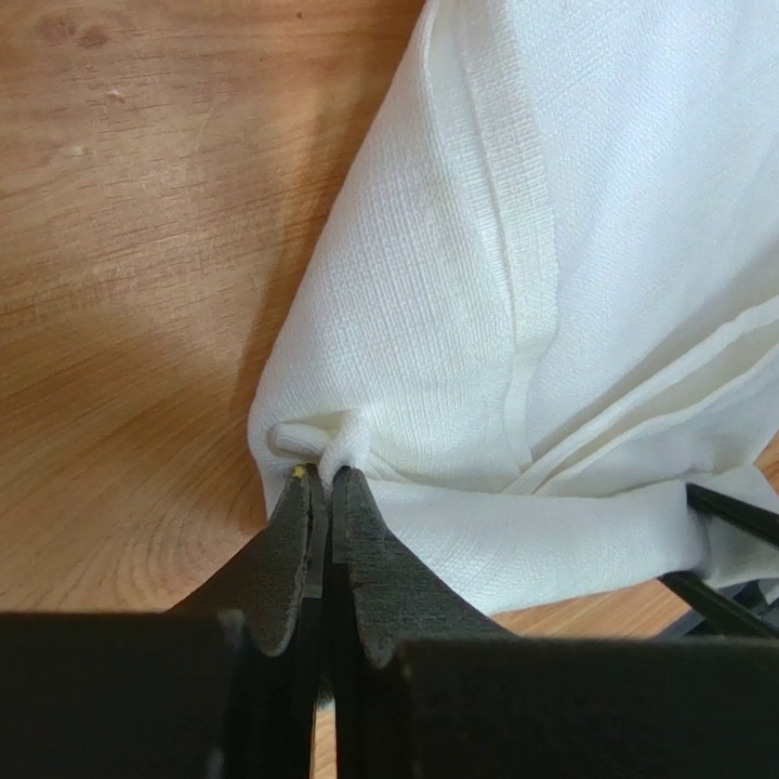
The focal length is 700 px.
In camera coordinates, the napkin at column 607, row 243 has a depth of 18.6 cm.
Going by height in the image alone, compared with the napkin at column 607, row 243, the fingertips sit lower.
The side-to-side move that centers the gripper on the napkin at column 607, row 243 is 7.3 cm right.
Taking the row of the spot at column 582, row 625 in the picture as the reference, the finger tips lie above it.
